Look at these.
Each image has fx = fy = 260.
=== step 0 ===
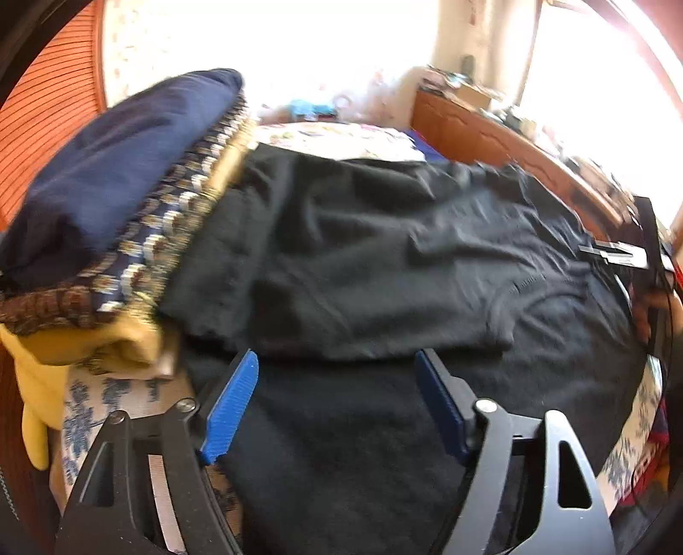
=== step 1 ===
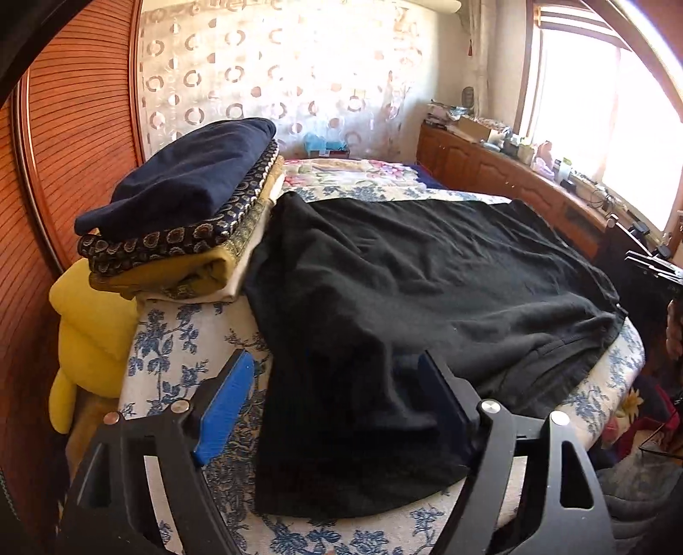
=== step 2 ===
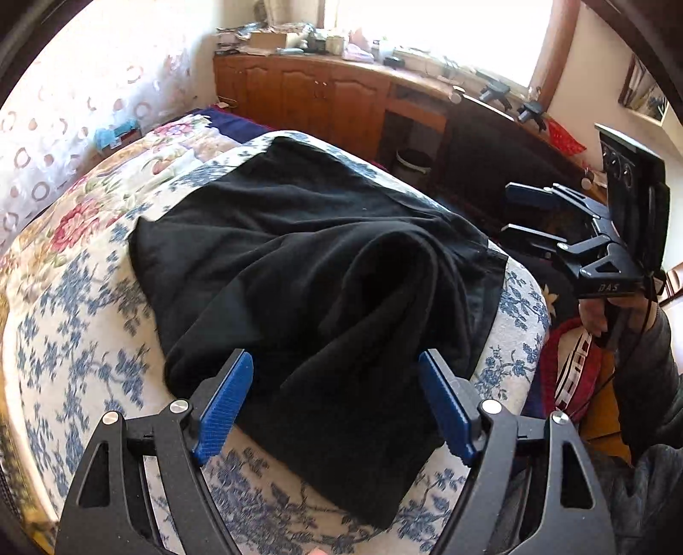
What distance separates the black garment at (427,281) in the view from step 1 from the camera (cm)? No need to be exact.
24cm
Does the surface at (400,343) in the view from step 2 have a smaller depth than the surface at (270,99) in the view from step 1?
Yes
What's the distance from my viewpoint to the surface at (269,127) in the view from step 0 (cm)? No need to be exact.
105cm
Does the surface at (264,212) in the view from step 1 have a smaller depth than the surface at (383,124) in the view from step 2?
Yes
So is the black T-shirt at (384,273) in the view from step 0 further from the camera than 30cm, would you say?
No
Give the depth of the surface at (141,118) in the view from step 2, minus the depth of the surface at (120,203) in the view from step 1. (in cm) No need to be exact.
94cm
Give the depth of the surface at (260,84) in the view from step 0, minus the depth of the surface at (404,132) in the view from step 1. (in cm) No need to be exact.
-54cm
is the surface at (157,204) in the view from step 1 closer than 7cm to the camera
No
